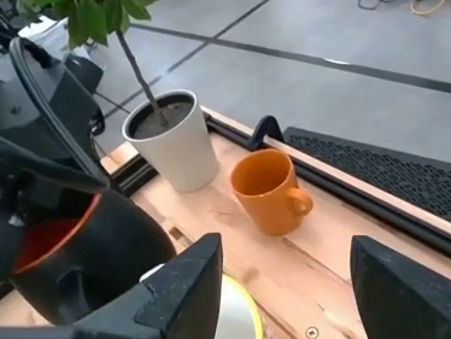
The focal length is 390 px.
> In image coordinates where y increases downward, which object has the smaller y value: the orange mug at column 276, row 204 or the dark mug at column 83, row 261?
The orange mug.
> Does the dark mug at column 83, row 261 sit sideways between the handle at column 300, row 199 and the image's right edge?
No.
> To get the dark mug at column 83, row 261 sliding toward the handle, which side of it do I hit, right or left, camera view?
Left.
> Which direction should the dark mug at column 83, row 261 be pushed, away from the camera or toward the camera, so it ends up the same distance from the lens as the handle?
Away from the camera.
